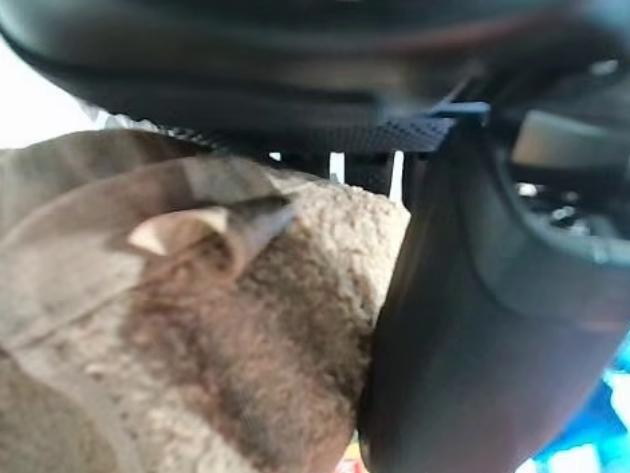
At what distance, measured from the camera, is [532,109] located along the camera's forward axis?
0.159ft

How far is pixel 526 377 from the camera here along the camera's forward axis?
0.058 m

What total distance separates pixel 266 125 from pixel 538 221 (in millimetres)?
44

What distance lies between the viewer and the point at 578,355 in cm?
5.5

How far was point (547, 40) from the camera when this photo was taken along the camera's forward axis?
44mm

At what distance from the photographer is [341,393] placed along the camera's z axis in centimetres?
7.1

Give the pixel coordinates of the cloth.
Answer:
(97,355)

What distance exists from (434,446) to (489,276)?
35mm

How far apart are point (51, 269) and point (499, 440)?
3.49 inches

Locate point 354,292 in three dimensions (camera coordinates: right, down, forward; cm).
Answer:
(0.7, 1.0, 7.2)

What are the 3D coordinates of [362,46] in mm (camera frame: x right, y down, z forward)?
(6, -22, 48)

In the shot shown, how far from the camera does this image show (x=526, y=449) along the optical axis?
6.6 centimetres

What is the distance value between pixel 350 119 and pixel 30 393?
80 millimetres

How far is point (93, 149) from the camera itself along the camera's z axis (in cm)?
8.2

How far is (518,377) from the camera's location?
58mm
